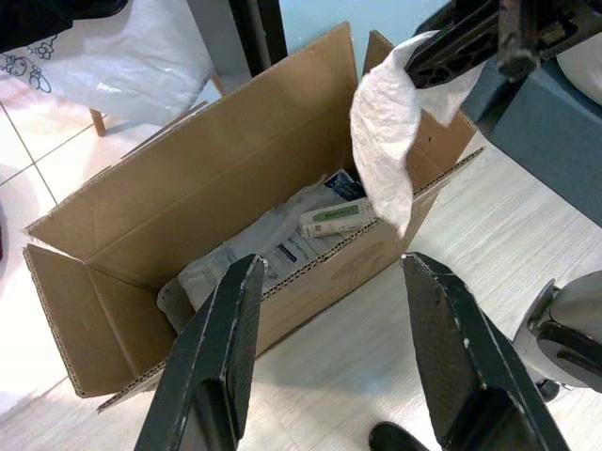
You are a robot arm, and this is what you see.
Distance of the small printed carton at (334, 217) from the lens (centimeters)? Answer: ~60.2 cm
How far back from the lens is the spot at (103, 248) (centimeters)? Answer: ~45.4 cm
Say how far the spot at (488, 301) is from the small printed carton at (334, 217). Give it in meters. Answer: ~0.340 m
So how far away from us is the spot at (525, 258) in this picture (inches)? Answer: ~28.5 in
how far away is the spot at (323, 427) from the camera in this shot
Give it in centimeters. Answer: ~63.8 cm
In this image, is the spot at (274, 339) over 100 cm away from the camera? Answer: no
